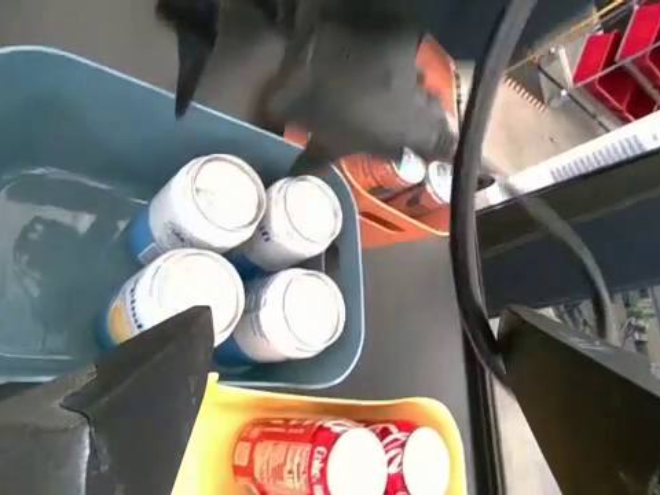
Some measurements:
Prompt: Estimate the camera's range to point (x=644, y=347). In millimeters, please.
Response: 2752mm.

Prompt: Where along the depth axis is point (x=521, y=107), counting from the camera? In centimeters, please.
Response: 345.5cm.

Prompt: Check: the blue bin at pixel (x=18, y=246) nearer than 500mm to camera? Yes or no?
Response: Yes.

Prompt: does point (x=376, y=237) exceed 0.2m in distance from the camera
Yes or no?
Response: Yes.

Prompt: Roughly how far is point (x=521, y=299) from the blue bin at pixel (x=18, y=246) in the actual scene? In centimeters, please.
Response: 178.5cm.

